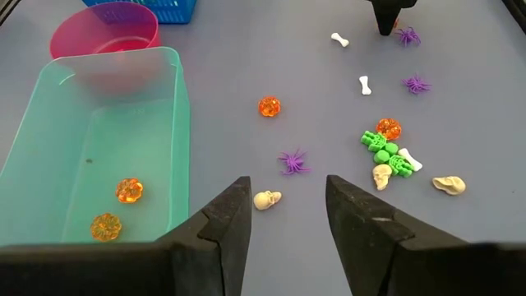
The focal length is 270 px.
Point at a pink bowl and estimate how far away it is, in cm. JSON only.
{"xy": [105, 31], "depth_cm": 34.5}
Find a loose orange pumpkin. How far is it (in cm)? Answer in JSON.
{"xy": [269, 106], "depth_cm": 29.1}
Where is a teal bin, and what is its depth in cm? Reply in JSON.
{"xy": [49, 140], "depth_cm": 23.8}
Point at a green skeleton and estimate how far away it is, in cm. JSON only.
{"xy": [386, 154], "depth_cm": 25.3}
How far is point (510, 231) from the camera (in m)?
0.224
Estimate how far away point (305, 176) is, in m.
0.256
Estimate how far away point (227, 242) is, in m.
0.062
